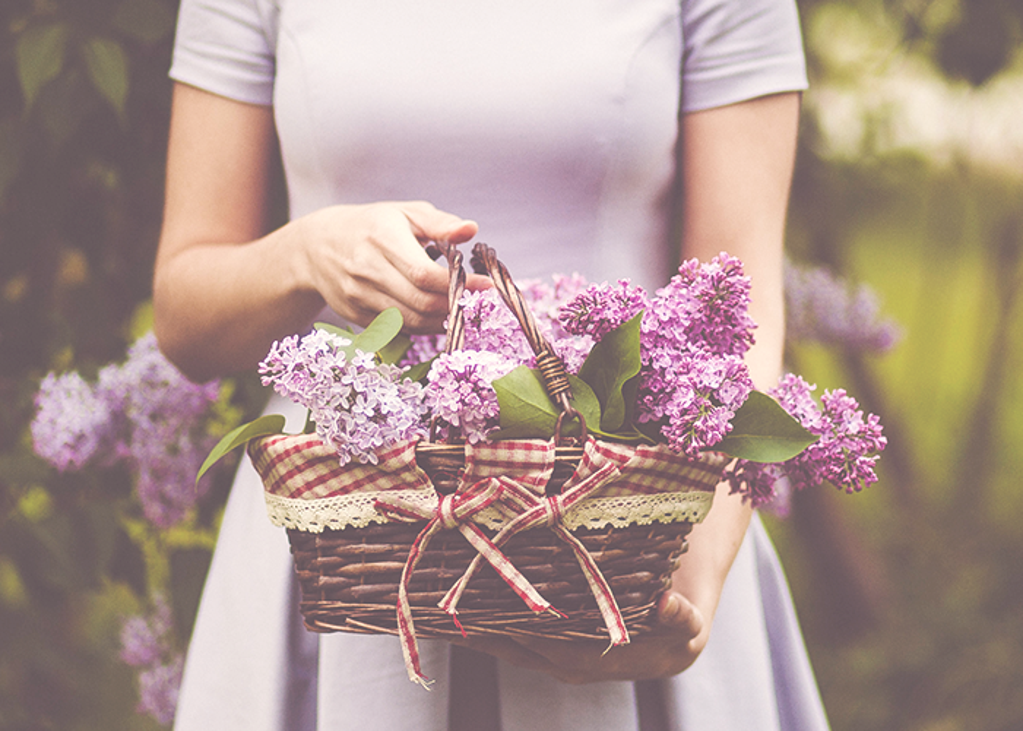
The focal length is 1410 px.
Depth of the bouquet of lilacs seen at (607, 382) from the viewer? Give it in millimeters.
roughly 882 mm
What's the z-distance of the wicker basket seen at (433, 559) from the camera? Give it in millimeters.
roughly 871 mm
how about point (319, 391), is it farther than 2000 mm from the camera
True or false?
false
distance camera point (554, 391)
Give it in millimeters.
roughly 850 mm
